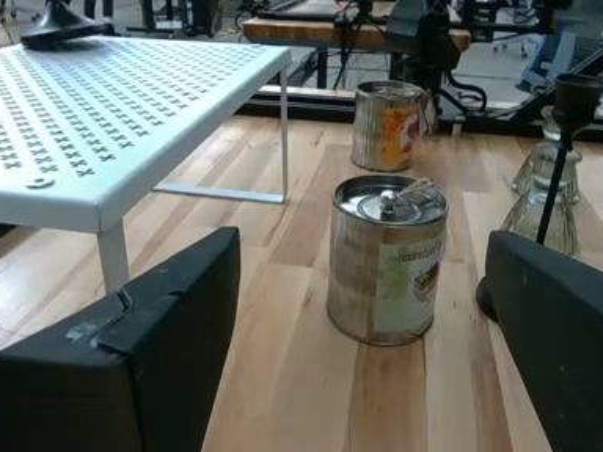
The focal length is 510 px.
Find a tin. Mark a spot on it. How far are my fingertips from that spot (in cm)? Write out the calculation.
Where the fingertips would meet: pixel (370, 262), depth ~ 11.0 cm
Tin: pixel (390, 256), depth ~ 30.5 cm
Forward = object depth - fingertip depth = 30.5 - 11.0 = 19.5 cm
Right of the fingertips ~ 3.0 cm
Down from the fingertips ~ 3.1 cm
Straight-line distance = sqrt(forward**2 + right**2 + down**2) = sqrt(19.5**2 + 3.0**2 + 3.1**2) = 20.0 cm
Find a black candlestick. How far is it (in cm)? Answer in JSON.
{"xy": [577, 105], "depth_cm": 31.0}
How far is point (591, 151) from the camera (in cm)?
68.1
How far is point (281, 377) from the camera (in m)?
0.304
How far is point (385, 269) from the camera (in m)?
0.309
